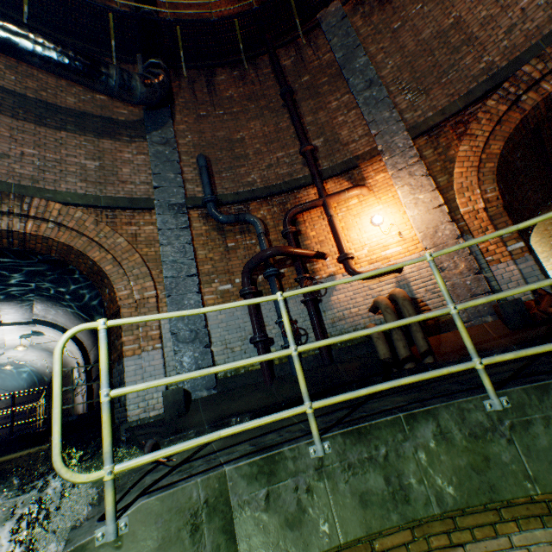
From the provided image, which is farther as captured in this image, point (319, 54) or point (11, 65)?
point (319, 54)

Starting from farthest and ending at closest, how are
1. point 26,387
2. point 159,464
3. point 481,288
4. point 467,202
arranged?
point 26,387, point 467,202, point 481,288, point 159,464

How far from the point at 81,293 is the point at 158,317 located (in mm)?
8389

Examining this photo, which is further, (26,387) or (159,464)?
(26,387)

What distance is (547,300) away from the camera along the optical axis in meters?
4.62

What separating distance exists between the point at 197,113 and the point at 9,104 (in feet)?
13.3

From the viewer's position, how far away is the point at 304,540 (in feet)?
6.44

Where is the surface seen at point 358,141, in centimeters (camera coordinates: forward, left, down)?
(692, -207, -336)

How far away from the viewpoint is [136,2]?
24.6 ft

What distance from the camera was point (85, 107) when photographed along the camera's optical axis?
6.72m

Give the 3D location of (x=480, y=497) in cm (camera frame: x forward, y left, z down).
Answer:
(203, -151, 163)

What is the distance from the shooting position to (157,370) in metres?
5.06

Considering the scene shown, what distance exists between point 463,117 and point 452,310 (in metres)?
5.57

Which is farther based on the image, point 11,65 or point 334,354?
point 11,65

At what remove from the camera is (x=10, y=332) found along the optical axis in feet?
36.1

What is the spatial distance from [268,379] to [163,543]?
352 centimetres

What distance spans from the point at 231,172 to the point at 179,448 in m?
6.64

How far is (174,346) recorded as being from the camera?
206 inches

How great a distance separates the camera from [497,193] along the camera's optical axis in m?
5.34

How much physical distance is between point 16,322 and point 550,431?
14.1 metres

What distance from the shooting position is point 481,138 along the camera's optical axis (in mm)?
5469

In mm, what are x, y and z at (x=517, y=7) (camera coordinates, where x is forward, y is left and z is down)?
(5332, -4657, -5190)

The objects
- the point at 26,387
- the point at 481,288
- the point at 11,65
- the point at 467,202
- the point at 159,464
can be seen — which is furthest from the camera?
the point at 26,387
